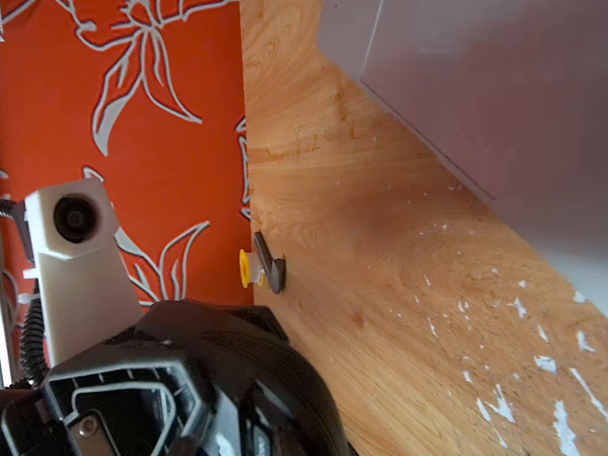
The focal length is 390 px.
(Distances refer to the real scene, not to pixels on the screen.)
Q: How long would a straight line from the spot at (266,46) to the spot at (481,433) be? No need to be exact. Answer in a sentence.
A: The distance from the spot at (266,46) to the spot at (481,433) is 45 cm.
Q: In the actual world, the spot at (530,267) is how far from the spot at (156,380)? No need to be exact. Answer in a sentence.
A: The Euclidean distance from the spot at (530,267) to the spot at (156,380) measures 17 cm.
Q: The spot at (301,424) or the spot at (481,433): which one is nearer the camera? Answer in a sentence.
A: Depth-wise, of the spot at (301,424) and the spot at (481,433), the nearer is the spot at (301,424).
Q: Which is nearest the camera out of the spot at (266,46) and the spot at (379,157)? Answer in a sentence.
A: Between the spot at (266,46) and the spot at (379,157), the one closer to the camera is the spot at (379,157).
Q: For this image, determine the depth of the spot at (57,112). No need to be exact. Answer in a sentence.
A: The distance between the lens and the spot at (57,112) is 56 cm.
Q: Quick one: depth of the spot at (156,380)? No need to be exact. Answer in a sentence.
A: The spot at (156,380) is at a depth of 11 cm.
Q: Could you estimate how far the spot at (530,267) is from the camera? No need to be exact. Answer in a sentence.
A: Along the camera's viewing axis, the spot at (530,267) is 19 cm out.
